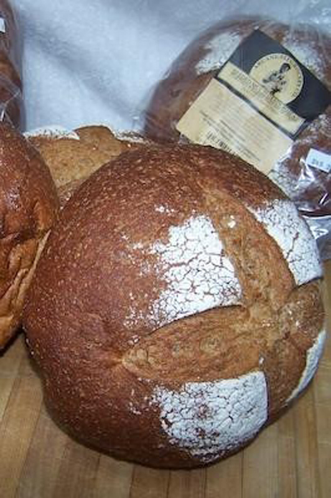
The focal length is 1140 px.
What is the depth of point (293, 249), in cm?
91.6
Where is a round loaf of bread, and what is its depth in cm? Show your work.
Position in the image: (175, 307)
Edges: (138, 461), (215, 150)
Size in pixels = sqrt((215 - 138)**2 + (461 - 150)**2) = 320 px
Actual size ~ 25.0 cm
Depth = focal length * actual size / size in pixels = 1140 * 25.0 / 320 = 89.1 cm
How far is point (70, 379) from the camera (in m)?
0.90
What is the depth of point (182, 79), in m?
1.15
